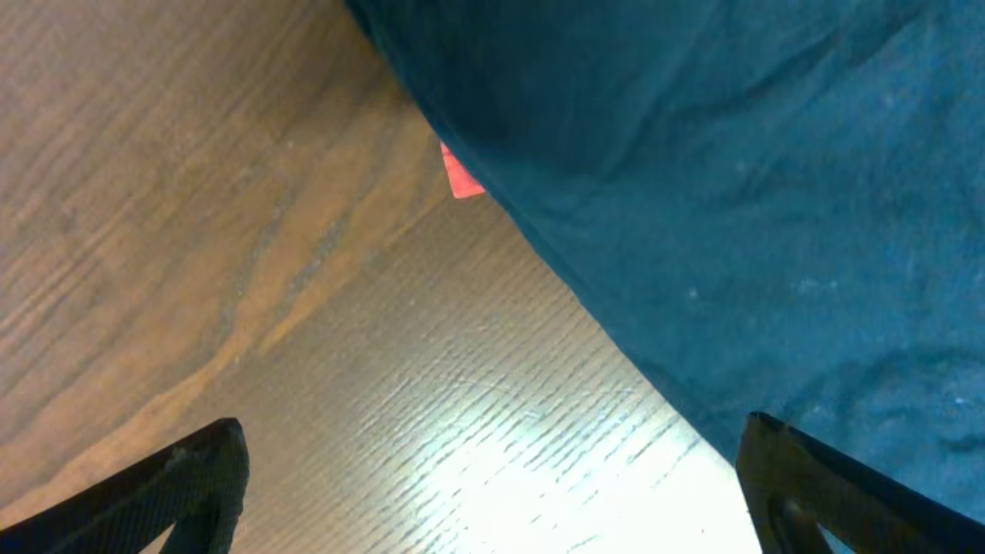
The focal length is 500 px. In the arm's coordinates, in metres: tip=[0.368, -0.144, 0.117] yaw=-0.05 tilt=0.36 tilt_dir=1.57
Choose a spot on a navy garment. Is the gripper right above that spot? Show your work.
Navy garment: at (739, 183)
Where the gripper would land: (493, 334)
Offset right in the image ≈ 0.100 m
Offset up in the image ≈ 0.065 m
Image right, in the arm's axes = (cos(yaw), sin(yaw)) = (cos(-0.05), sin(-0.05)) = (0.999, -0.050)
Image up, in the arm's axes = (-sin(yaw), cos(yaw)) = (0.050, 0.999)
Move = offset right · image right + offset up · image up = 0.100 · (0.999, -0.050) + 0.065 · (0.050, 0.999) = (0.103, 0.060) m
New position = tip + move = (0.368, -0.144) + (0.103, 0.060) = (0.471, -0.084) m
Length of the move = √(0.103² + 0.060²) = 0.119 m
Lined up (within 0.02 m)? 0.119 ≥ 0.02, so no
